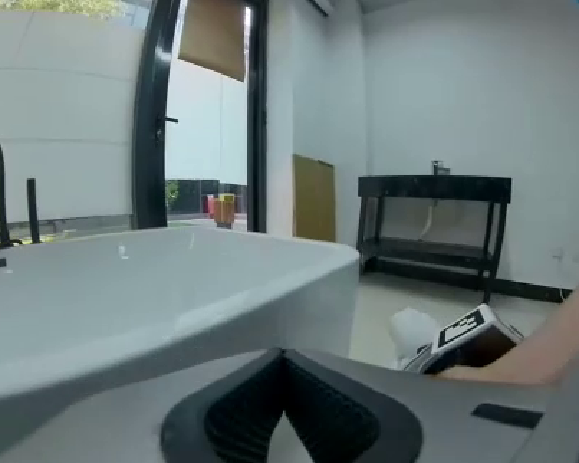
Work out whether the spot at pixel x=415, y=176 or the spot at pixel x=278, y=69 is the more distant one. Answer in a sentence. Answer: For the spot at pixel x=415, y=176 versus the spot at pixel x=278, y=69, the deeper object is the spot at pixel x=278, y=69.
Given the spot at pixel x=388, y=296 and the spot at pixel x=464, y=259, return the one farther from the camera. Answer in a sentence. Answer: Comparing the spot at pixel x=388, y=296 with the spot at pixel x=464, y=259, the object at greater depth is the spot at pixel x=388, y=296.
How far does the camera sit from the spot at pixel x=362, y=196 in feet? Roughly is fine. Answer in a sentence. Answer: The camera sees the spot at pixel x=362, y=196 at a depth of 5 feet.
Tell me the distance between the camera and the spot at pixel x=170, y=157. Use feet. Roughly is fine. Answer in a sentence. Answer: The spot at pixel x=170, y=157 is at a depth of 4 feet.
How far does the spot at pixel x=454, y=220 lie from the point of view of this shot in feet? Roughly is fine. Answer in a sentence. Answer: Looking through the camera, the spot at pixel x=454, y=220 is about 5 feet away.
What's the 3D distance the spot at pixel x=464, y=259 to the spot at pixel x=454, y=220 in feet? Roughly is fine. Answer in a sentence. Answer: The 3D distance between the spot at pixel x=464, y=259 and the spot at pixel x=454, y=220 comes to 2 feet.
